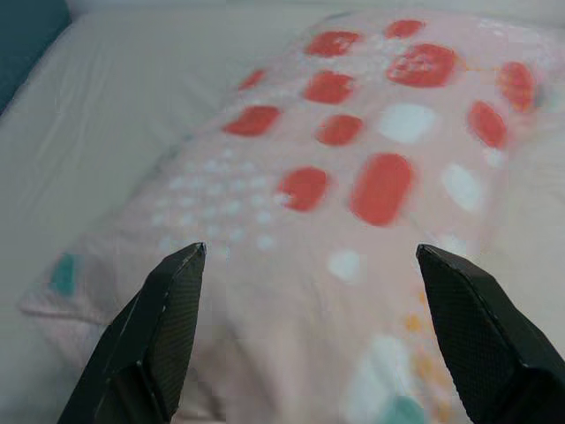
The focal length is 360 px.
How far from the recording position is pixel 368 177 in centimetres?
31.2

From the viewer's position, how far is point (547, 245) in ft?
1.44

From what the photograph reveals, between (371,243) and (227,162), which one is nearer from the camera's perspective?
(371,243)

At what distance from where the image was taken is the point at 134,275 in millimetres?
309

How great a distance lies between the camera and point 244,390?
0.882 feet

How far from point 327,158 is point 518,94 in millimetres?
263

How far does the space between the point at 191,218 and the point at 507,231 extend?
1.276 ft

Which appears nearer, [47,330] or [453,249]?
[453,249]

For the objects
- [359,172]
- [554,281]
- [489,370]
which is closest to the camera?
[489,370]

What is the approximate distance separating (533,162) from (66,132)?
2.468ft

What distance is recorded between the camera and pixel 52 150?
0.57m

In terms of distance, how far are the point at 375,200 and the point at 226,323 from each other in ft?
0.52

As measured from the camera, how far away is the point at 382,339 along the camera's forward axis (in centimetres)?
26.0

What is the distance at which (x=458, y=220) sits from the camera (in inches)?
12.18

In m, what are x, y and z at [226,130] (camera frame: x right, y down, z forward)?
(-0.065, -0.088, 0.380)

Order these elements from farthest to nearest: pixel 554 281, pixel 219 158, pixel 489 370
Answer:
pixel 554 281 → pixel 219 158 → pixel 489 370

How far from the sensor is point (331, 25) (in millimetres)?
512

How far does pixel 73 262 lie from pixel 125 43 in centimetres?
62.5

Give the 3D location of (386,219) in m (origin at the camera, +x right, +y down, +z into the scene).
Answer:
(0.084, 0.007, 0.294)

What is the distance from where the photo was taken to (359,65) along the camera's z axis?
0.41 m

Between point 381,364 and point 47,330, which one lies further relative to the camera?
point 47,330

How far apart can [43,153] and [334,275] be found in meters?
0.55

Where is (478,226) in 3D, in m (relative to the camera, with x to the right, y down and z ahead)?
(0.175, 0.014, 0.318)
